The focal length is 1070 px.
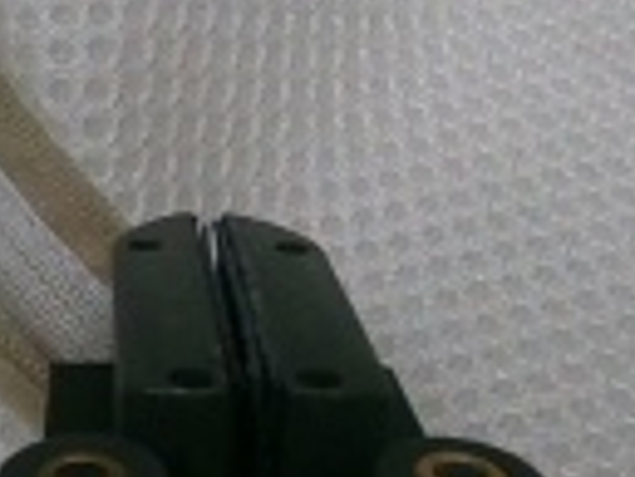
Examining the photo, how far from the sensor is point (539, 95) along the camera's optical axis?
122mm

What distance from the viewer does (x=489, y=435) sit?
0.10m

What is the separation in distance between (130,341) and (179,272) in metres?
0.01

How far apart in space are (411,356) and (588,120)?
0.119ft

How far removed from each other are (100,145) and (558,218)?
0.05 metres

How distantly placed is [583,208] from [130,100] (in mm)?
47

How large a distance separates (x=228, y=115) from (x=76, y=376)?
3.7cm

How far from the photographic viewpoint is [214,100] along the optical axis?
0.363 ft

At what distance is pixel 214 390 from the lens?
7.8cm

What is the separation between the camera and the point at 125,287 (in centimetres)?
9.0

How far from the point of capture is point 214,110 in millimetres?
111

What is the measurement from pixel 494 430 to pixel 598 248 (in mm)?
22

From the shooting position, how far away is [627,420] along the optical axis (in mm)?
103

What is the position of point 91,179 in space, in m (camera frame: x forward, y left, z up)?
(0.104, 0.022, 0.006)

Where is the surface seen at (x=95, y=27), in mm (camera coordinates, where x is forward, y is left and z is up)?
(105, 22, 21)

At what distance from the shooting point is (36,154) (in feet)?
0.33

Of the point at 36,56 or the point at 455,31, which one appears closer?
the point at 36,56

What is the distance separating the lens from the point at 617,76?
14.7 cm

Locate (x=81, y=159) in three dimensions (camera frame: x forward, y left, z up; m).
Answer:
(0.104, 0.023, 0.008)
